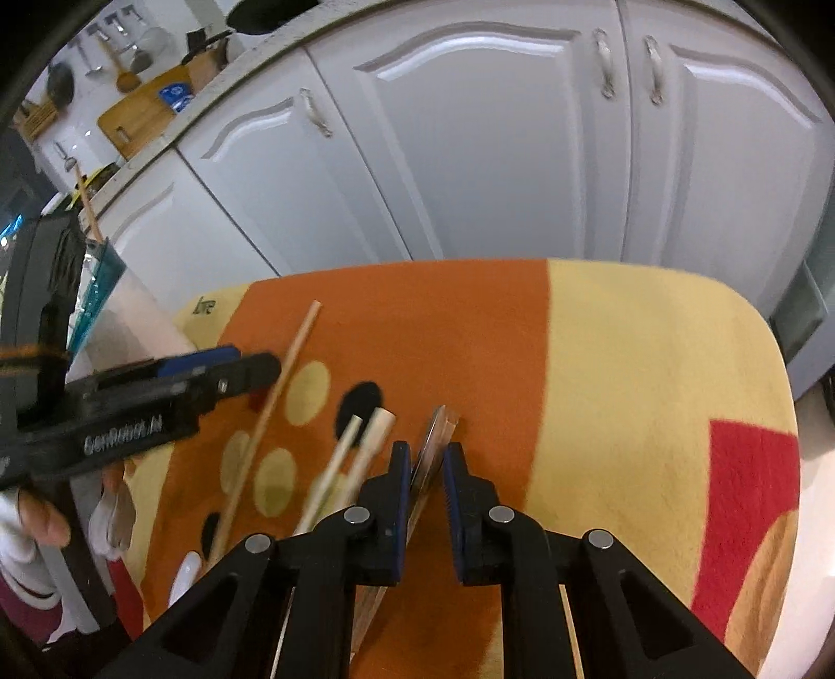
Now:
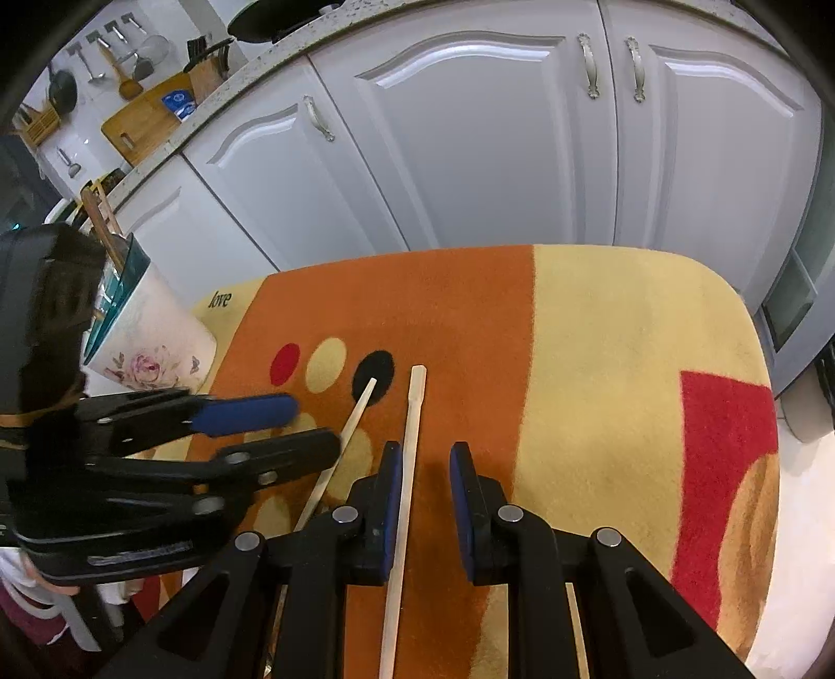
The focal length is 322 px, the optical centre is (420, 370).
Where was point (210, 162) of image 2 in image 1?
[204, 157]
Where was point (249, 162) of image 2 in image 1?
[244, 157]
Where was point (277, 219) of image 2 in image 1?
[272, 217]
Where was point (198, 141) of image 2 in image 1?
[192, 135]
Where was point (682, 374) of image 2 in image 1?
[711, 423]
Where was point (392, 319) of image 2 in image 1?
[382, 344]
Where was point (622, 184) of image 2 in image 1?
[635, 189]
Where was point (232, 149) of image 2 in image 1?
[227, 143]
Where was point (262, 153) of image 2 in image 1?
[257, 148]
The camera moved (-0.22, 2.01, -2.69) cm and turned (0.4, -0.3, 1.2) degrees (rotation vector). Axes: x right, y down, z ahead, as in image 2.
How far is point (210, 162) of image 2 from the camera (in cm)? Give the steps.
Same point in image 1: (204, 157)
Lens distortion: too large to triangulate
Depth ≈ 52.6 cm
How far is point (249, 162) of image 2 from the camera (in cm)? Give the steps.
Same point in image 1: (244, 157)
Lens distortion: too large to triangulate
Depth ≈ 52.8 cm
